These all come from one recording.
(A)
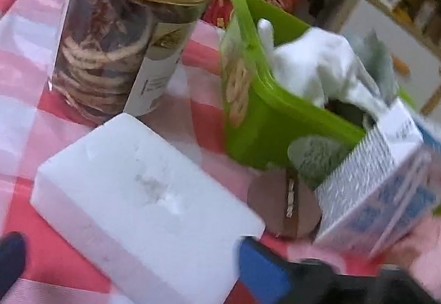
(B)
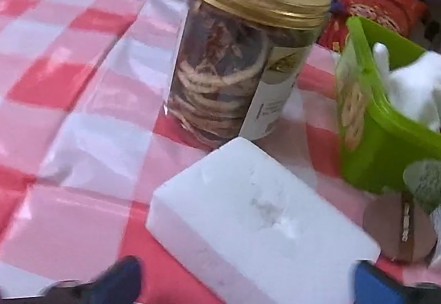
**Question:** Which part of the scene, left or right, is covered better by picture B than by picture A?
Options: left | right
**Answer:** left

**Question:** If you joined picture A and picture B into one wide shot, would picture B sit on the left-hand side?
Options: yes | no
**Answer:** yes

